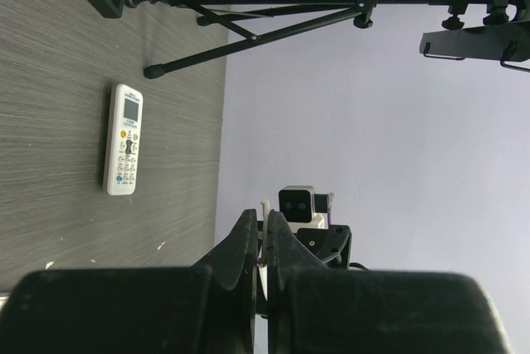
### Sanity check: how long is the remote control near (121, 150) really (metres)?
About 0.130 metres

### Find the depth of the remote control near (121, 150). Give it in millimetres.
About 377 millimetres

